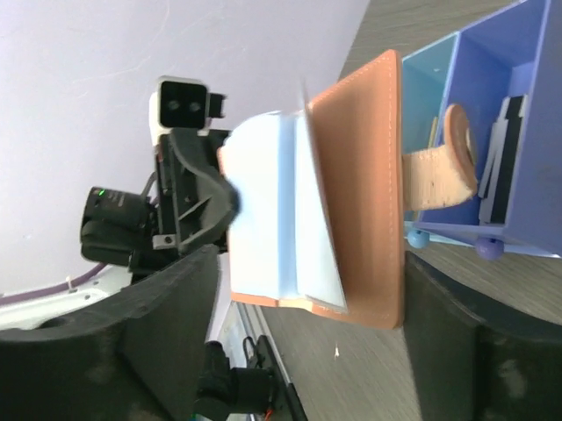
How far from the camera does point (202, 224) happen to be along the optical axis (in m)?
0.28

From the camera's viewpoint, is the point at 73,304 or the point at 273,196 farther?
the point at 73,304

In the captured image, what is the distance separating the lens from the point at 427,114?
1.223ft

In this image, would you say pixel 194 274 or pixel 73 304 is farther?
pixel 73 304

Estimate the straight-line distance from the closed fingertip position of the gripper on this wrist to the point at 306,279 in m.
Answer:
0.03

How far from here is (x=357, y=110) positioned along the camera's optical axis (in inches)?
5.86

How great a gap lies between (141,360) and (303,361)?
1.557 ft

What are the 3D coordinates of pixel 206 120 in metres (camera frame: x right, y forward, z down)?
(-0.066, 0.350, -0.081)

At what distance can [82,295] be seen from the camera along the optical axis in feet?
1.31

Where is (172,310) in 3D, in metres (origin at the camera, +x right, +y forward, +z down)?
(-0.028, 0.101, 0.026)

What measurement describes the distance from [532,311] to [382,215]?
0.20 m

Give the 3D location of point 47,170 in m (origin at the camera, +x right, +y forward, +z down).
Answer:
(-0.393, 0.676, -0.068)

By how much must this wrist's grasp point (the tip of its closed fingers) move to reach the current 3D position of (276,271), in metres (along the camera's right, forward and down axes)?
(-0.012, 0.044, 0.014)

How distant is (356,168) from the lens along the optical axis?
0.482ft

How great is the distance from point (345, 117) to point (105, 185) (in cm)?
64.5

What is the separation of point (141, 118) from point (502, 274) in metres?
0.61

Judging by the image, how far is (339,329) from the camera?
1.530 feet

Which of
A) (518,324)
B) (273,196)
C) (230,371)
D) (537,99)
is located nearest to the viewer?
(518,324)

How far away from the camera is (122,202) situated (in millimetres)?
366

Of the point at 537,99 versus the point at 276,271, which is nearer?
the point at 276,271

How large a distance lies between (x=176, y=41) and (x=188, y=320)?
2.100ft

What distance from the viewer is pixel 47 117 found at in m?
0.65

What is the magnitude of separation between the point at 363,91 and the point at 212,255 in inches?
3.35

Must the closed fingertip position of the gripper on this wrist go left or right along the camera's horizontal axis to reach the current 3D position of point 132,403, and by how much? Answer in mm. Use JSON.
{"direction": "left", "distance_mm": 41}

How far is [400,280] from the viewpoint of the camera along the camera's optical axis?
0.409 ft

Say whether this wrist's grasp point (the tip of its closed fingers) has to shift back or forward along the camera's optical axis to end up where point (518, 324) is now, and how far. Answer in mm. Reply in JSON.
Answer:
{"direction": "back", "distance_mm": 80}

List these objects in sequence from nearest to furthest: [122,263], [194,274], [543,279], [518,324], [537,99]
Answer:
1. [518,324]
2. [194,274]
3. [537,99]
4. [543,279]
5. [122,263]
